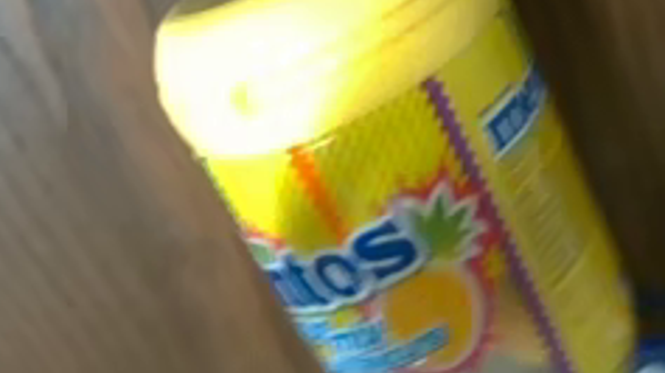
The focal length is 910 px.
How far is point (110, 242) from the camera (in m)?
0.191
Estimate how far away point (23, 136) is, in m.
0.180
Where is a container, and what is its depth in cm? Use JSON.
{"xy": [354, 99], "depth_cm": 12.8}
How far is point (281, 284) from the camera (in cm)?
14.9
